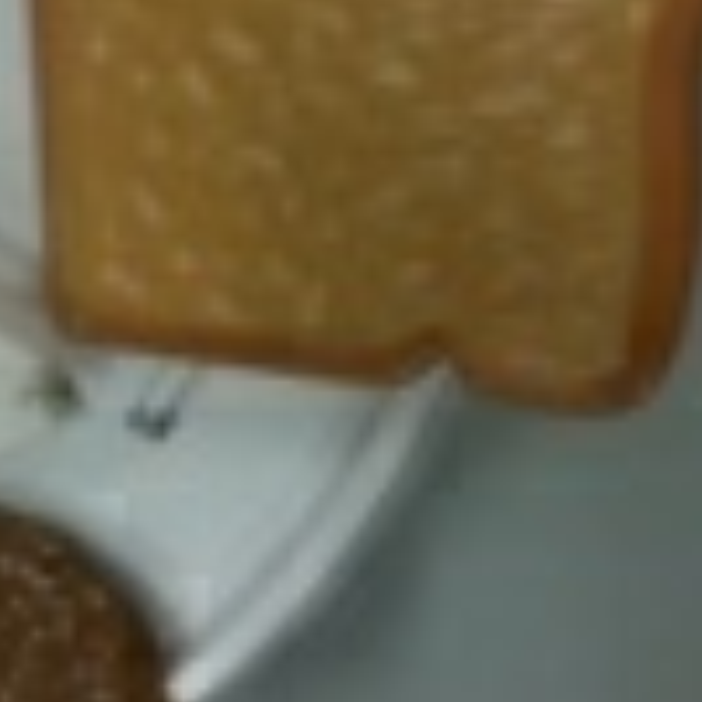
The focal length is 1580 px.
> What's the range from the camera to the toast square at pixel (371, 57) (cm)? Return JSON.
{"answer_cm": 18.2}
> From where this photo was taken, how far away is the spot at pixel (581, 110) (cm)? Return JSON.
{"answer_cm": 17.7}
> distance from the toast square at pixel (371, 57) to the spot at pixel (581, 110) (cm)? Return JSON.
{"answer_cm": 2.5}
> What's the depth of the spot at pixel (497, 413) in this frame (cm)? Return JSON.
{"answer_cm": 31.1}
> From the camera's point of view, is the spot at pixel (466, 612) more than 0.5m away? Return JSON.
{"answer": false}
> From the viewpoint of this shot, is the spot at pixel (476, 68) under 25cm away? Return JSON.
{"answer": true}
